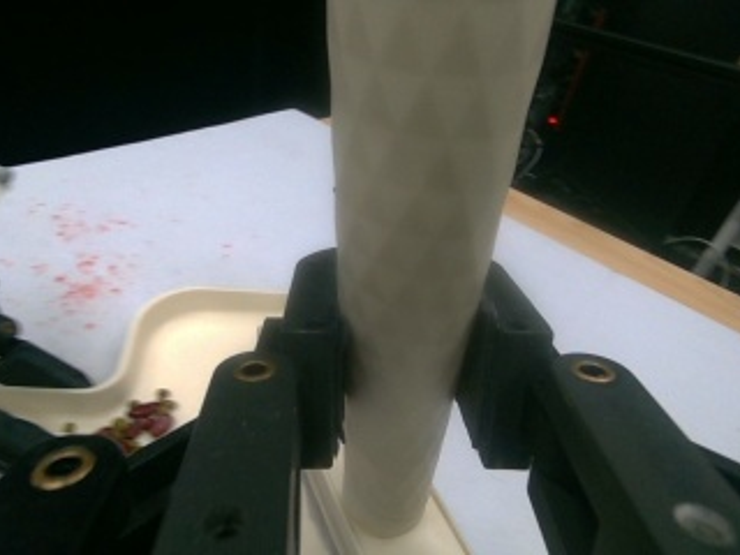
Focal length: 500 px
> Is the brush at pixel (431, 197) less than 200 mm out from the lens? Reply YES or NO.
YES
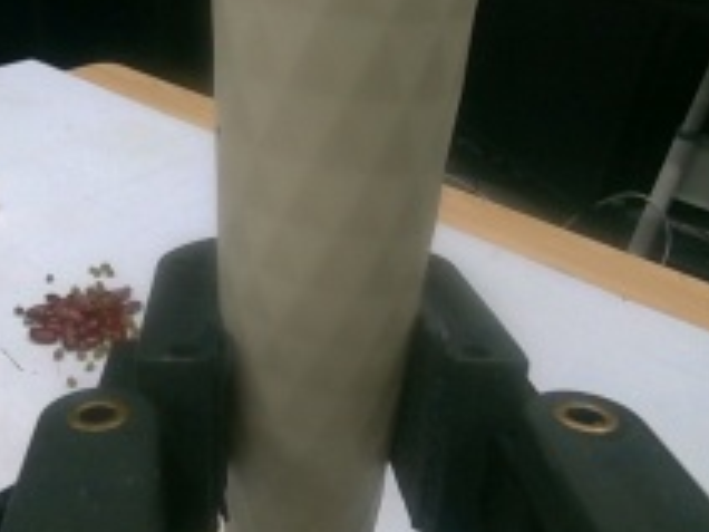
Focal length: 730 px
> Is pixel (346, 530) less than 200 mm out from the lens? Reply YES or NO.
YES
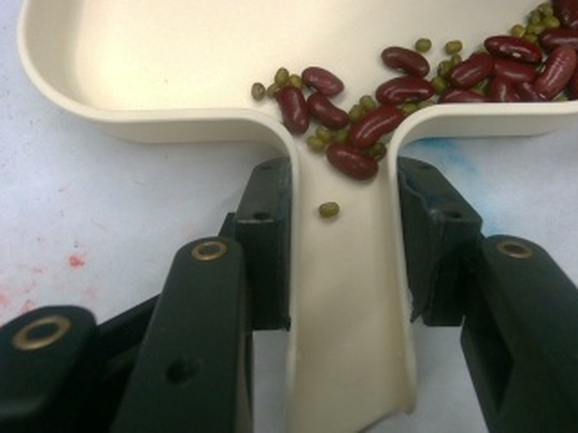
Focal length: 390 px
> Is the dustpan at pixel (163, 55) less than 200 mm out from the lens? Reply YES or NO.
YES
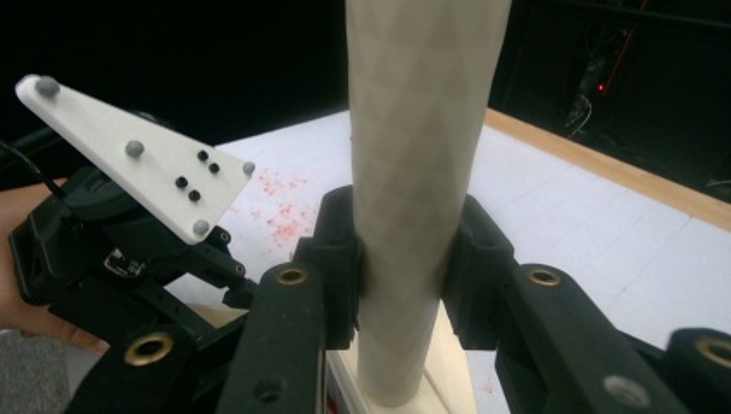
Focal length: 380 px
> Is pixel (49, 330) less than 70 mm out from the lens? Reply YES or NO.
NO
